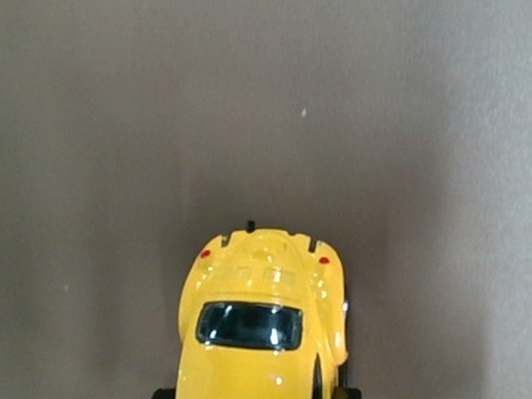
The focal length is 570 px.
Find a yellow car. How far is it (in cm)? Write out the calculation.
Location: (262, 311)
Edge pixels: (177, 385), (331, 392)
Span in pixels = sqrt((331 - 177)^2 + (392 - 385)^2) = 154 px
Physical span ≈ 3.6 cm
Depth = focal length * physical span / span in pixels = 570 * 3.6 / 154 = 13.3 cm
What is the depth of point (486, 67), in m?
0.150
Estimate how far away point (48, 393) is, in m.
0.184
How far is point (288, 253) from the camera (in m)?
0.145
